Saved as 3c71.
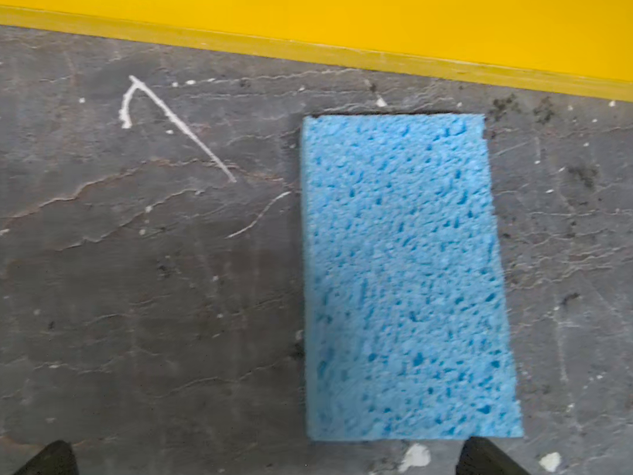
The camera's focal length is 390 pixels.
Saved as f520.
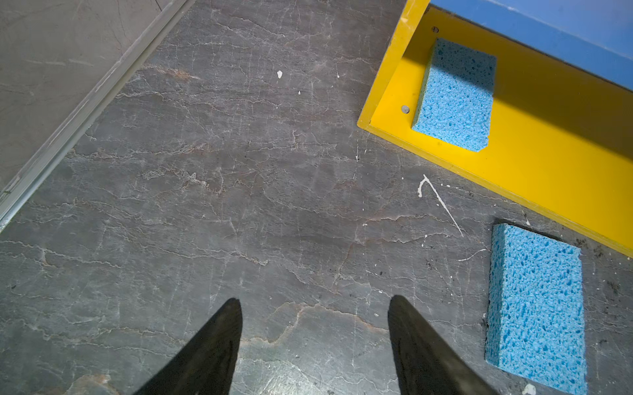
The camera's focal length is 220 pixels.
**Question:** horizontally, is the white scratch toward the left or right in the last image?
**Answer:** Right.

